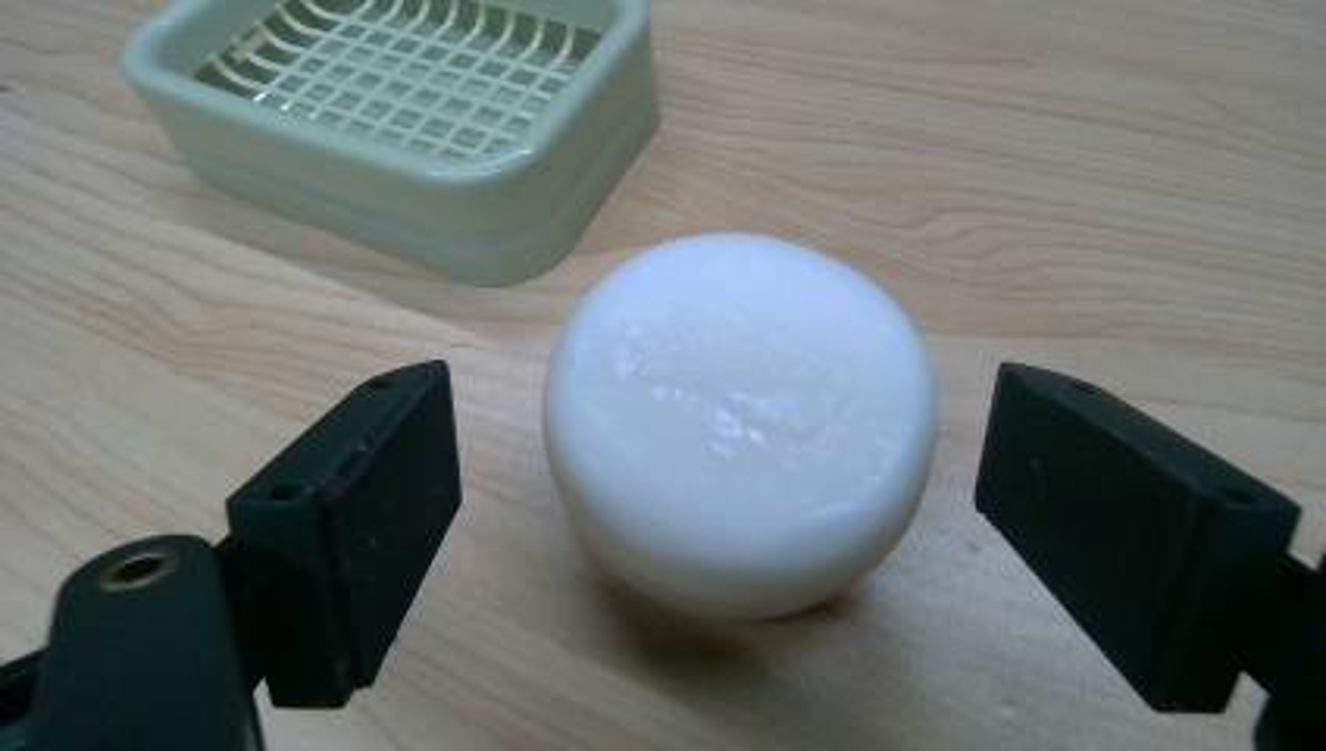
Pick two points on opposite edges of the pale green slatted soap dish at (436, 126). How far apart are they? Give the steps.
Actual span ≈ 12.2 cm
Edges: (173, 142), (642, 142)
Apparent span = 642 − 173 = 469 px
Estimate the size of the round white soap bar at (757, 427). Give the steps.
Actual span ≈ 6.0 cm
Edges: (545, 427), (933, 427)
Apparent span = 933 − 545 = 388 px
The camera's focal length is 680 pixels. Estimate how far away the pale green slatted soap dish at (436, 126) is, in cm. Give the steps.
Depth = focal length × actual span / apparent span = 680 × 12.2 / 469 = 17.7 cm
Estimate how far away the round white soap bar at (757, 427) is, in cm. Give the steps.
Depth = focal length × actual span / apparent span = 680 × 6.0 / 388 = 10.5 cm
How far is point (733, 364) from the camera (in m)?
0.108
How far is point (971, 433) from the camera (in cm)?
14.1
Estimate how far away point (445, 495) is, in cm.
9.1
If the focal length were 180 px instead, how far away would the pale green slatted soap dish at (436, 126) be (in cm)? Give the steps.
Depth = focal length × actual span / apparent span = 180 × 12.2 / 469 = 4.7 cm
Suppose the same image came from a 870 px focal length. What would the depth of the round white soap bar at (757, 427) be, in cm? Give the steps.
Depth = focal length × actual span / apparent span = 870 × 6.0 / 388 = 13.5 cm
